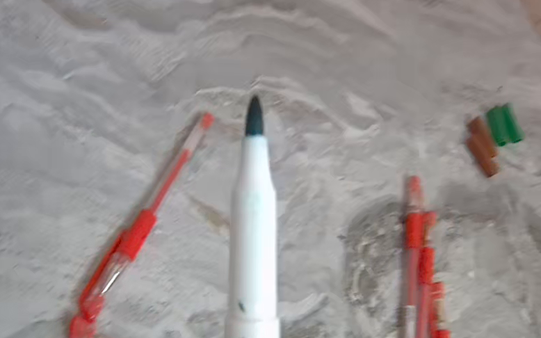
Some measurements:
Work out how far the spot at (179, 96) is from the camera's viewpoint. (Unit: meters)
roughly 0.321 meters

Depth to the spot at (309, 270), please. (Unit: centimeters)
roughly 30.9 centimeters

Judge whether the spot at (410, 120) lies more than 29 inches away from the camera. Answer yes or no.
no

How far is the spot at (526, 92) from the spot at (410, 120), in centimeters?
roughly 23.7 centimeters

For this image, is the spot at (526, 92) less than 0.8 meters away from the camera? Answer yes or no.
yes

